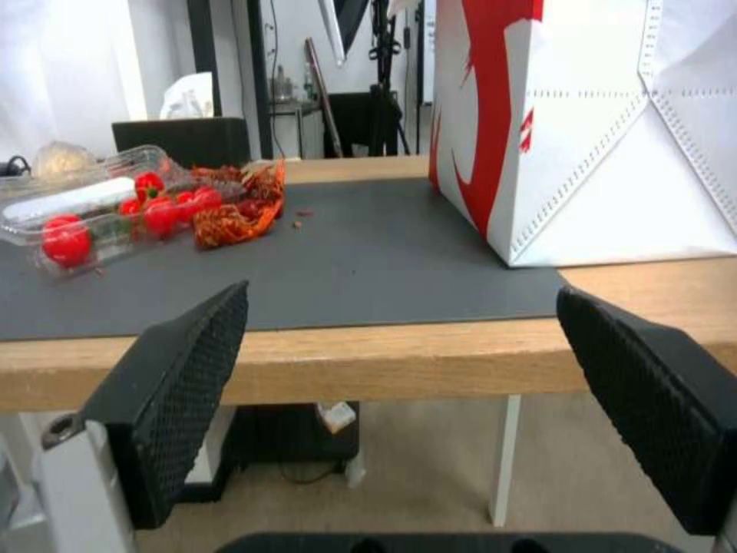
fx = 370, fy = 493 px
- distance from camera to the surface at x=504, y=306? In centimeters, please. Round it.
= 24
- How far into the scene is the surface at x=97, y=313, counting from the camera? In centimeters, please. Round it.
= 26
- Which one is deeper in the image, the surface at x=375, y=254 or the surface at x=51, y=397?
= surface at x=375, y=254
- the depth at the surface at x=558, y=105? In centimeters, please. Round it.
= 26
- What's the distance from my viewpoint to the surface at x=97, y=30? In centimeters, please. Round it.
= 72
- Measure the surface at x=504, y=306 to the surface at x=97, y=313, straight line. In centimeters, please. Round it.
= 28
